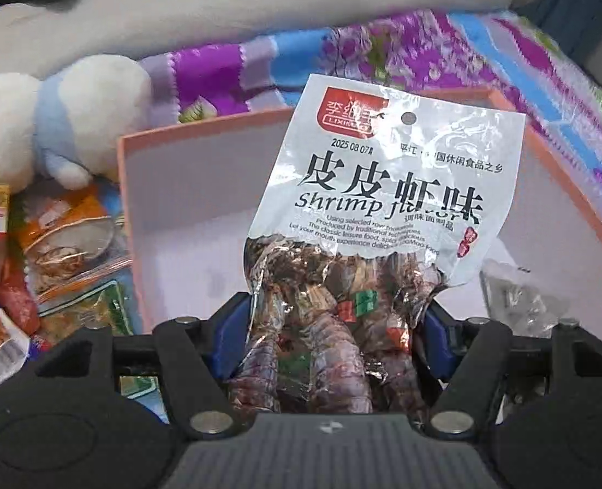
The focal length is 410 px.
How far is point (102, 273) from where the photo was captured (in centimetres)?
28.7

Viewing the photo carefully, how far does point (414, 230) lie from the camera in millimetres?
152

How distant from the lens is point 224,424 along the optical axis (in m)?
0.06

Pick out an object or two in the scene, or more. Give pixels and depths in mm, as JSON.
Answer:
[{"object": "shrimp-flavour packet", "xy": [389, 191], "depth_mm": 161}]

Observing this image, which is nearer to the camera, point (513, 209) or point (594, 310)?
point (594, 310)

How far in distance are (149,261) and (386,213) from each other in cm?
22.3

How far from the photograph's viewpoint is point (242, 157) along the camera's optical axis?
0.965ft

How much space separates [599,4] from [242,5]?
6.694 ft

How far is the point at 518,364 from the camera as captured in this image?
8.8cm

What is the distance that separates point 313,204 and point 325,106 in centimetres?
4.7

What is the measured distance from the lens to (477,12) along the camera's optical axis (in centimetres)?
65.2

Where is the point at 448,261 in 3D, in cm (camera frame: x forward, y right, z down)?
(14.6, 5.5, 0.7)

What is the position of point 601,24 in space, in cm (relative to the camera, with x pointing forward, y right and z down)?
(147.9, 157.4, -112.8)

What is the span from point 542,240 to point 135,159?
342 mm

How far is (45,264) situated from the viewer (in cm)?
26.4

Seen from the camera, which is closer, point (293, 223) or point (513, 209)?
point (293, 223)

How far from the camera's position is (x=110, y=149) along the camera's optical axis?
0.30 m

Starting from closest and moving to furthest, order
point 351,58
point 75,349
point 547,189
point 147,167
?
point 75,349, point 147,167, point 547,189, point 351,58
